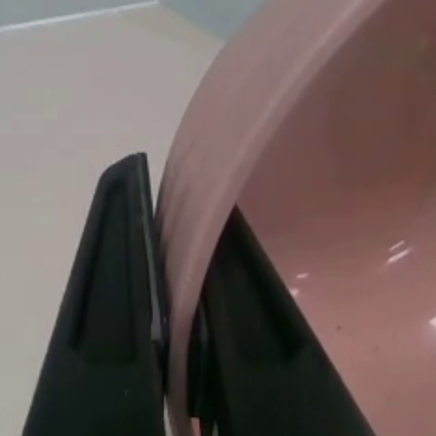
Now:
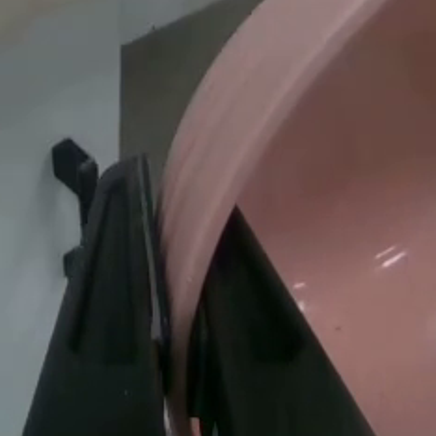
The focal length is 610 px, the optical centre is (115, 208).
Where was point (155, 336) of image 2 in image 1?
on the gripper
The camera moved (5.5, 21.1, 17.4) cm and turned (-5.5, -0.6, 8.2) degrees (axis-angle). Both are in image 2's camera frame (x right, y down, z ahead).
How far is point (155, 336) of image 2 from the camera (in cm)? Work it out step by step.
Same point in image 1: it moves with the camera, so can't triangulate
Estimated depth ≈ 8.0 cm
